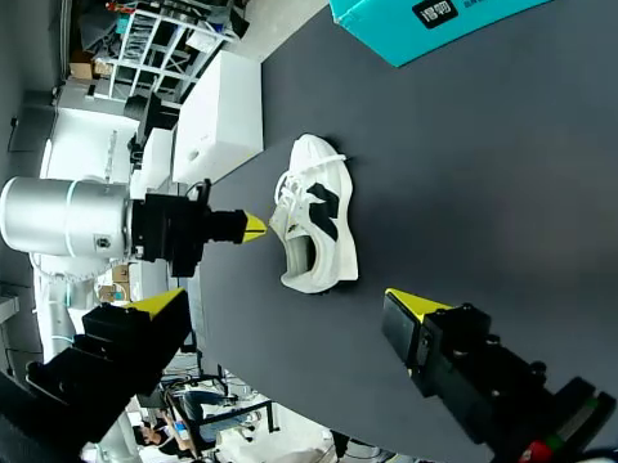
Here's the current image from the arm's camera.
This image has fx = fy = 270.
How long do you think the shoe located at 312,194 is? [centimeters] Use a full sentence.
The longest visible dimension of the shoe located at 312,194 is 27.9 centimeters.
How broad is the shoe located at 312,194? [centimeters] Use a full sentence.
From the image, the width of the shoe located at 312,194 is estimated at 13.0 centimeters.
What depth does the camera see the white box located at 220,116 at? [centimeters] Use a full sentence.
From the viewpoint of this photo, the white box located at 220,116 is 63.3 centimeters away.
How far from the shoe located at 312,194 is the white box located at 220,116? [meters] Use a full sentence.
A string stretched from the white box located at 220,116 to the shoe located at 312,194 would measure 0.341 meters.
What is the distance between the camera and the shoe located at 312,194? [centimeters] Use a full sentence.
The camera sees the shoe located at 312,194 at a depth of 44.3 centimeters.
